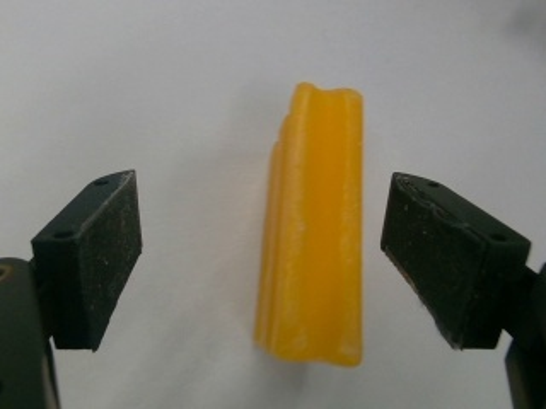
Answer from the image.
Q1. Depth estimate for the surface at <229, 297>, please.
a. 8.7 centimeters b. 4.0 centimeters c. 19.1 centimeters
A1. c.

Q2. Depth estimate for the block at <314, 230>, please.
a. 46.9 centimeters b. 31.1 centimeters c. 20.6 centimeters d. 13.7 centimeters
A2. d.

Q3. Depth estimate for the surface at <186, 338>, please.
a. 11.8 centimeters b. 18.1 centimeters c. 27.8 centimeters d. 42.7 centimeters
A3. b.

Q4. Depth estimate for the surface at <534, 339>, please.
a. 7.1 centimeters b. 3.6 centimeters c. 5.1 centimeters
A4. a.

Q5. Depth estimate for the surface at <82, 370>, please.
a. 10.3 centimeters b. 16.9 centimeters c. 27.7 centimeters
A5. b.

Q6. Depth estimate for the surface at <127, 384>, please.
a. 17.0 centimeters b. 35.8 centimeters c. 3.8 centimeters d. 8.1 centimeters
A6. a.

